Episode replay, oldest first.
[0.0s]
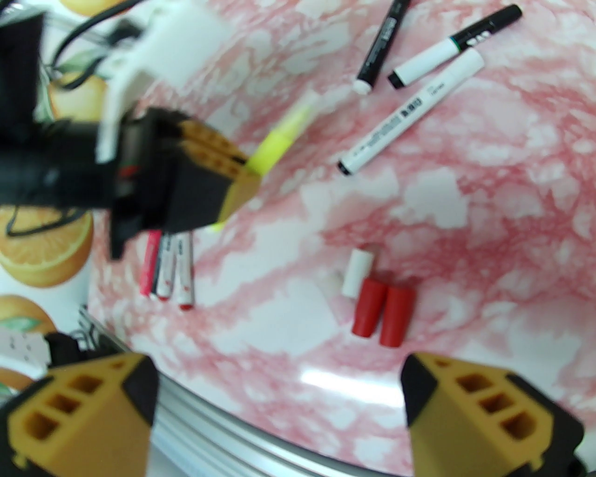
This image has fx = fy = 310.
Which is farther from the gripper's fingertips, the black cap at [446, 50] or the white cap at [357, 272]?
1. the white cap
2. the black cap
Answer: 2. the black cap
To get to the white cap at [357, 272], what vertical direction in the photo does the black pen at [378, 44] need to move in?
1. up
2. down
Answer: 2. down
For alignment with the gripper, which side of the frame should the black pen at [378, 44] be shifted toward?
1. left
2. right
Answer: 1. left
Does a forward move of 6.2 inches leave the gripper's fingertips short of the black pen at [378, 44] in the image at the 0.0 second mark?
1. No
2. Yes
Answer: 2. Yes
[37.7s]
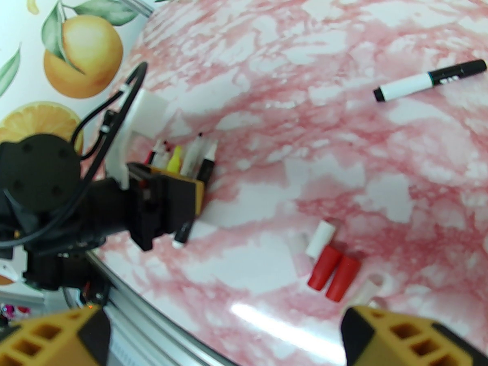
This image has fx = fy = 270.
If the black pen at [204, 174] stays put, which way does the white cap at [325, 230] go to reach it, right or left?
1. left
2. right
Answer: 1. left
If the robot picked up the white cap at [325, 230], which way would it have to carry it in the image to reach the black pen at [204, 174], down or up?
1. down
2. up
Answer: 2. up
